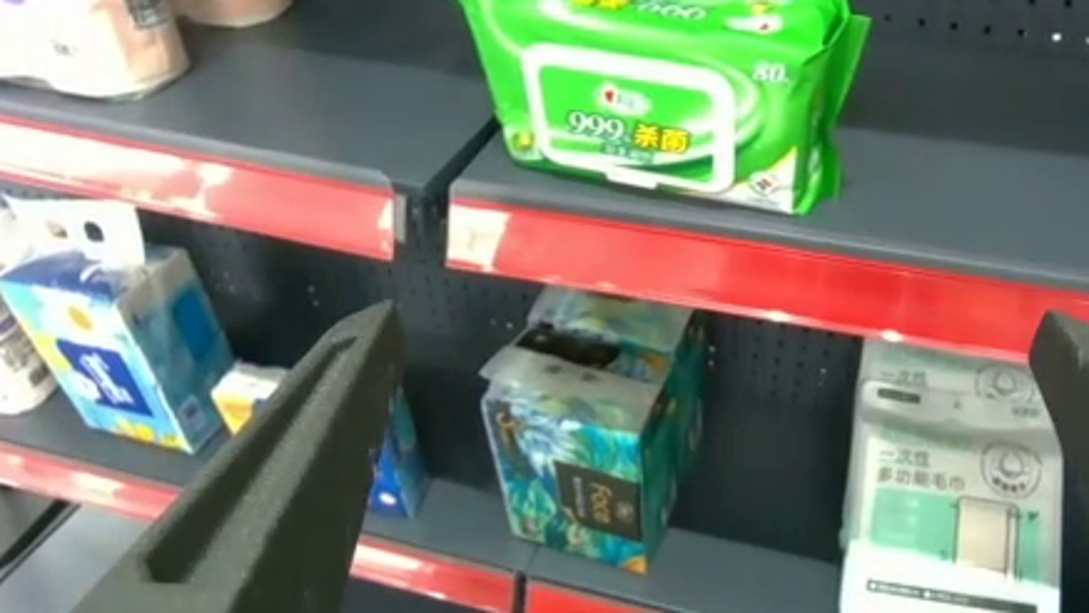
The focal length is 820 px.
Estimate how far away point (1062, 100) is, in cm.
54.5
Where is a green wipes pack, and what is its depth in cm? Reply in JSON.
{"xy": [661, 93], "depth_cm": 39.3}
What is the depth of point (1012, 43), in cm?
59.5
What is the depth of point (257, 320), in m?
0.829
